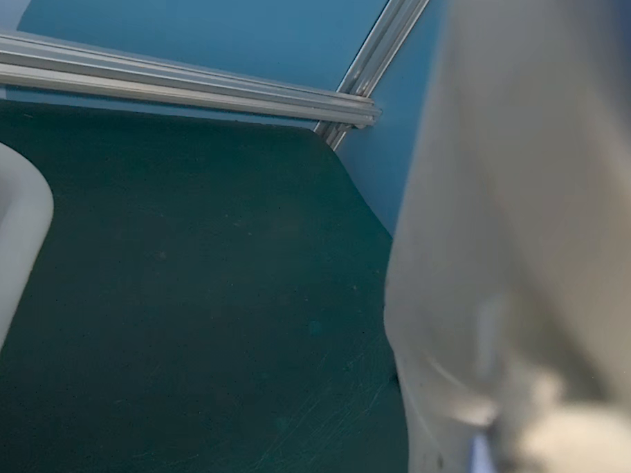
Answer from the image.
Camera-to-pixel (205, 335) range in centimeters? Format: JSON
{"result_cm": 44.2}

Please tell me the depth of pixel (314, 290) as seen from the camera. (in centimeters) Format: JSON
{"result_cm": 53.5}

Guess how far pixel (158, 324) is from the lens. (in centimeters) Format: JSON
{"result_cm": 43.1}

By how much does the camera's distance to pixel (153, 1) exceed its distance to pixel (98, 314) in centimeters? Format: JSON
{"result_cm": 10.8}

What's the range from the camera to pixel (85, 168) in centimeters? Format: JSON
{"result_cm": 49.8}

